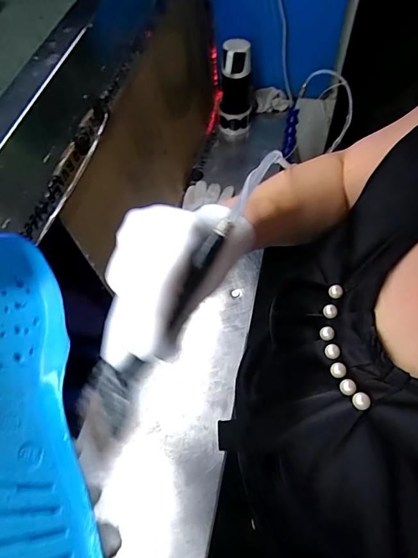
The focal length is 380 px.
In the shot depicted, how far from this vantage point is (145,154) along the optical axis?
2.187 feet

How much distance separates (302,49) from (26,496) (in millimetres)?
994

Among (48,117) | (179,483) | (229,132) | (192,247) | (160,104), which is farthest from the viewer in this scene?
(229,132)

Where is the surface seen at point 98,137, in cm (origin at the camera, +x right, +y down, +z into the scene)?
(-14.5, -18.6, 49.3)

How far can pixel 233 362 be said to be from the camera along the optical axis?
25.69 inches

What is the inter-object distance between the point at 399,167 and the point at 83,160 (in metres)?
0.363

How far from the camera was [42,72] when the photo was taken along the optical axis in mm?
401

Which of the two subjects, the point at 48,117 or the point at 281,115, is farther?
the point at 281,115

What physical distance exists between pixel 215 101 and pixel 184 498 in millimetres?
927

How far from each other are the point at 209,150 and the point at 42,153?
0.593 meters

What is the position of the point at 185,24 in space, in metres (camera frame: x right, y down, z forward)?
(-0.050, -0.539, 0.795)

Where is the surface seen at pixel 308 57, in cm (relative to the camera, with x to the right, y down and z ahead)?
(23.9, -53.4, 90.4)

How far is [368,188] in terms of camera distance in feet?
0.911

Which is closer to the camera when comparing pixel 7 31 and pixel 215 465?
pixel 7 31

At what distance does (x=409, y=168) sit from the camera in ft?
0.828

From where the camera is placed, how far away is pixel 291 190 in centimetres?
34.7

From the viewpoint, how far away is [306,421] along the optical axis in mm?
254

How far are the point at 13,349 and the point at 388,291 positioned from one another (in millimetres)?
248

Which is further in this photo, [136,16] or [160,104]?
[160,104]

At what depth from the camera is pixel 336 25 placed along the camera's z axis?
0.849 m

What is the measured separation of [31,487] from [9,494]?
0.045 feet

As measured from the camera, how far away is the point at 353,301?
26.2 centimetres

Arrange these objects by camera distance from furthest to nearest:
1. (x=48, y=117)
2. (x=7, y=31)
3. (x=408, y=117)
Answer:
1. (x=7, y=31)
2. (x=48, y=117)
3. (x=408, y=117)
